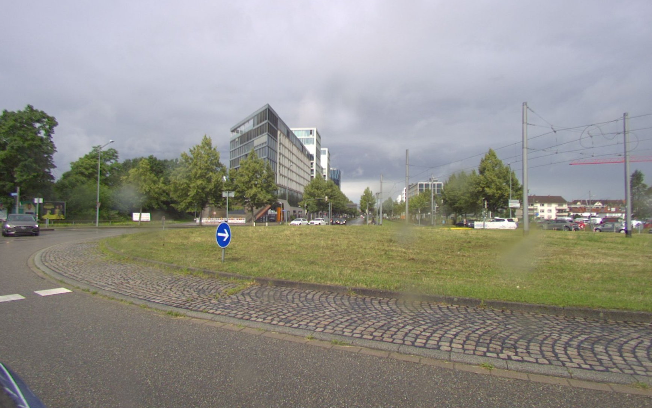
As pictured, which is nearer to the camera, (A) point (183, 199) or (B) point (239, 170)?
(A) point (183, 199)

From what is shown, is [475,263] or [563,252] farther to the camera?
[563,252]

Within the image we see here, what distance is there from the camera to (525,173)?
2488cm

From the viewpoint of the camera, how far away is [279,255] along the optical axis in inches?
407

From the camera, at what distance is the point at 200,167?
2150 inches

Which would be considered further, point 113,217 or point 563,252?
point 113,217

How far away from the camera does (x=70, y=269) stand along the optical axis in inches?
344

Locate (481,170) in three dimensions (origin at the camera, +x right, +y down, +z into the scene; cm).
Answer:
(3062, -632, 7505)

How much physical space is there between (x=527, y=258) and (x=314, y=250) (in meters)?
5.97

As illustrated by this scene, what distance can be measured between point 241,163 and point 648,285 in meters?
58.5

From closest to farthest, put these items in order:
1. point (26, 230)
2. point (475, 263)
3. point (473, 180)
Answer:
point (475, 263) → point (26, 230) → point (473, 180)

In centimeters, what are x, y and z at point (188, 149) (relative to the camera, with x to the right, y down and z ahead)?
(-2107, -816, 5635)

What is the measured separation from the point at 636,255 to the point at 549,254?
8.59ft

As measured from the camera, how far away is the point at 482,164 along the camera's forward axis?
74385 millimetres

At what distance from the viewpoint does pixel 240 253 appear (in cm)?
1081

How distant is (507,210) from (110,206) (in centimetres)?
7098

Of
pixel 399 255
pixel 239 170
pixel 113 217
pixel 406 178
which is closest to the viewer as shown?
pixel 399 255

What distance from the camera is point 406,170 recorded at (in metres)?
42.2

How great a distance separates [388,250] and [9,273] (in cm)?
968

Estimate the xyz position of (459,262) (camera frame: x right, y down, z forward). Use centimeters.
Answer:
(325, 138, 930)

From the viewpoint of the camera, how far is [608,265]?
9.26 metres

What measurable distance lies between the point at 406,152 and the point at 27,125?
54.4m

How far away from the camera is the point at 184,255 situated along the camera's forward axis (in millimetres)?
9822
